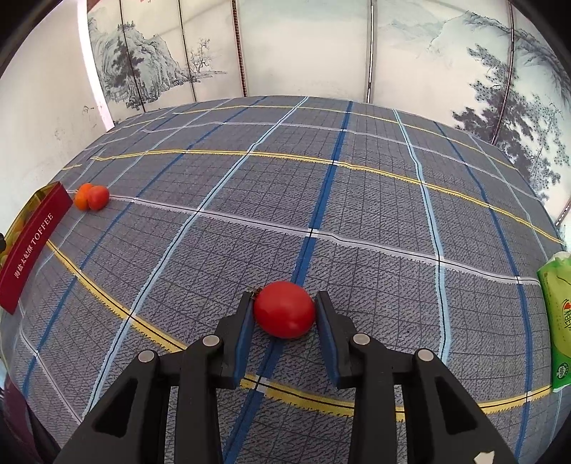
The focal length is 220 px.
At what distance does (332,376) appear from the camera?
6.7 cm

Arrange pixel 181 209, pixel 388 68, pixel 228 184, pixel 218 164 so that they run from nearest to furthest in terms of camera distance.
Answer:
pixel 181 209
pixel 228 184
pixel 218 164
pixel 388 68

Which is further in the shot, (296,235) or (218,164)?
(218,164)

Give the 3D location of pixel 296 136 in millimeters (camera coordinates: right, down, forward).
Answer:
(17, -150, 286)

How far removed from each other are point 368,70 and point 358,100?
0.13 metres

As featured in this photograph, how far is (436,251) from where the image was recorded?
0.15m

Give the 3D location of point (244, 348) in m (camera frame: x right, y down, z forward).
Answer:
(-0.016, 0.043, 0.082)

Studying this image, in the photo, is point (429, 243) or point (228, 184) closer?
point (429, 243)

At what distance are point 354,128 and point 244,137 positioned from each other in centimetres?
17.4

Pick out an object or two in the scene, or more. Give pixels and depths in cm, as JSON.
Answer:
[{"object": "red tomato", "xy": [284, 309], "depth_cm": 10.6}]

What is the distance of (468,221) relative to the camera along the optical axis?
6.65 inches

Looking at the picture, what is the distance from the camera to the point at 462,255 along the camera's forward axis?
0.471 ft

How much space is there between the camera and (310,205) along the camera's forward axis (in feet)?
0.62

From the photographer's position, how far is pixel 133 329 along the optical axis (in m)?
0.12

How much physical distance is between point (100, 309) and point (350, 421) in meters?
0.20

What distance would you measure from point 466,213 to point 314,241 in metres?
0.18

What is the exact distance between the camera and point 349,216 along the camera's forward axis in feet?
0.58

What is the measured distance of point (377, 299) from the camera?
0.422ft
